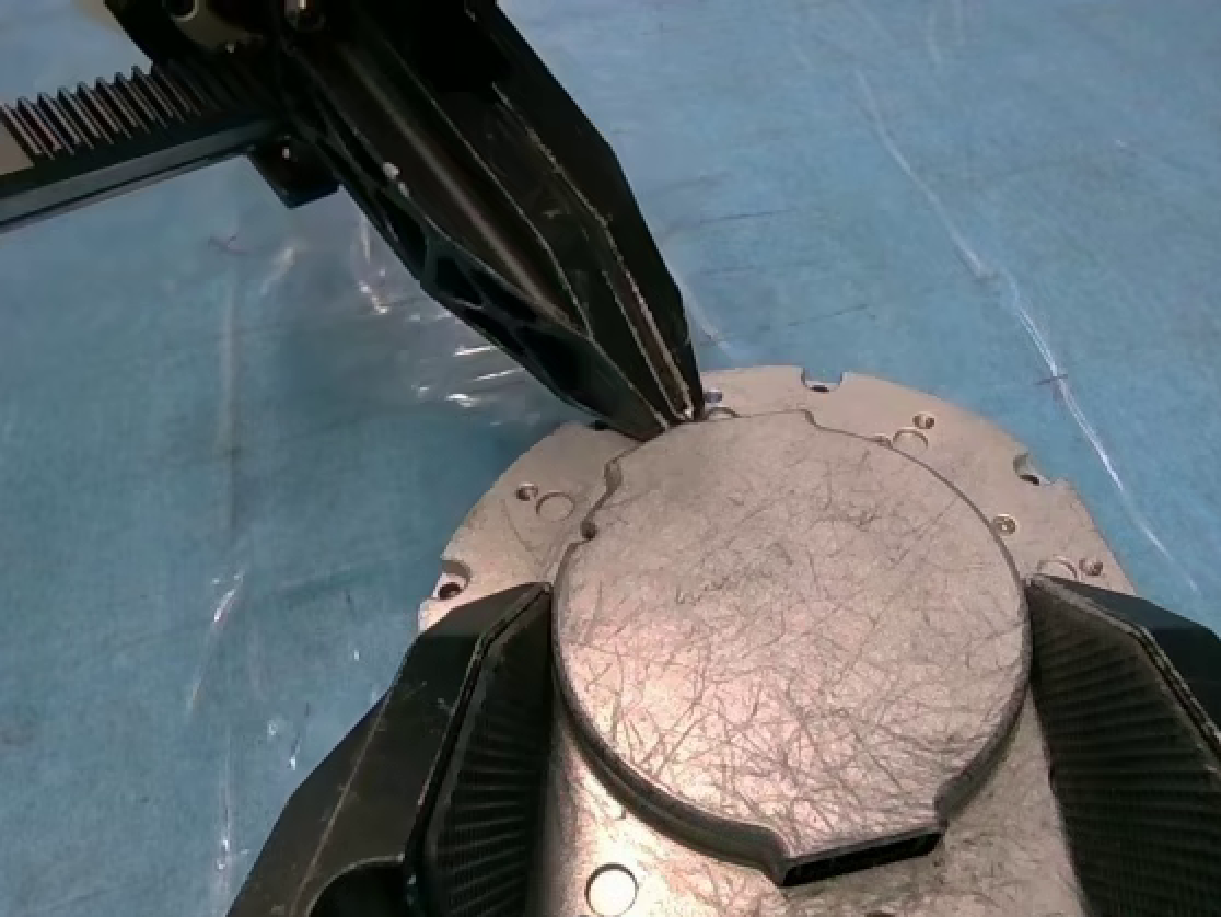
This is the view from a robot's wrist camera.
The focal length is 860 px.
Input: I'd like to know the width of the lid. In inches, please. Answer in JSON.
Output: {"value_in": 2.0}
